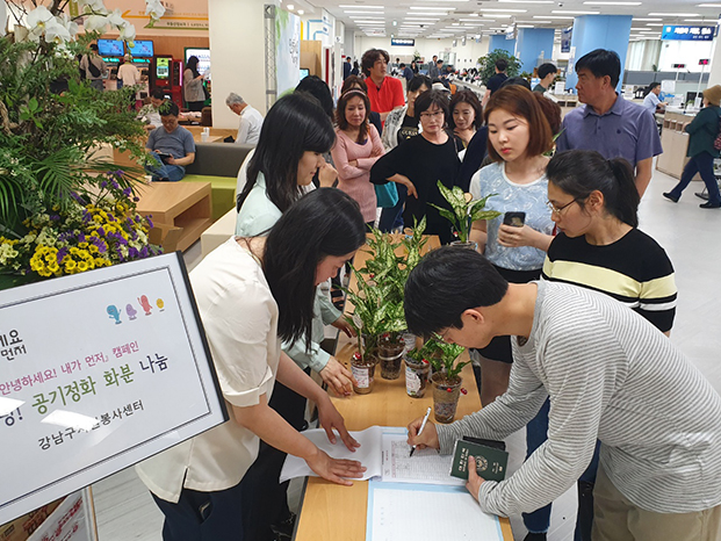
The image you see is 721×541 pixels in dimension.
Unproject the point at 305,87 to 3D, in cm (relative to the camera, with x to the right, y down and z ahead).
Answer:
(-41, -138, 435)

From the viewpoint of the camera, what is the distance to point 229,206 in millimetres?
6533

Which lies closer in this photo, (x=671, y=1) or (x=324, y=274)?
(x=324, y=274)

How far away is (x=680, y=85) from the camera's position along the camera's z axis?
1464cm

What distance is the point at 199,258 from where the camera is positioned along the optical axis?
5500 mm

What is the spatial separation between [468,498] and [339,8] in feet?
55.4

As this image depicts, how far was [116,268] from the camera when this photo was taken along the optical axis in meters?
1.18

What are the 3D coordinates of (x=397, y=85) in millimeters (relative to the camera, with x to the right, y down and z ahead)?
(450, -2253, 7023)

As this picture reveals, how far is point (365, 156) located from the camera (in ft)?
13.5

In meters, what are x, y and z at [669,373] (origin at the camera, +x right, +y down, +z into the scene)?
(0.67, 0.22, 1.25)

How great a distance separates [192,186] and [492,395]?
4408 mm

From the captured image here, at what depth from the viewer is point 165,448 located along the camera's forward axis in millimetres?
1220

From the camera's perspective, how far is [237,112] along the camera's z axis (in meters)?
6.88

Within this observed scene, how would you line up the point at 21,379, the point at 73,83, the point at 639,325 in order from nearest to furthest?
the point at 21,379
the point at 639,325
the point at 73,83

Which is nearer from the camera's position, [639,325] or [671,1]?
[639,325]

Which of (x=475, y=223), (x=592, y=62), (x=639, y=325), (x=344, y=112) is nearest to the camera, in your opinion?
(x=639, y=325)

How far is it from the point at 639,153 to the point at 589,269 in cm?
206

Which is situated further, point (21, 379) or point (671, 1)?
point (671, 1)

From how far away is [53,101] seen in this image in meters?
1.52

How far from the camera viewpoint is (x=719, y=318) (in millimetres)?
4469

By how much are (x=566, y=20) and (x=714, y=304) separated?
642 inches

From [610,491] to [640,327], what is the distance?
0.55 m

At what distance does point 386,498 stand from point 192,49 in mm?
10807
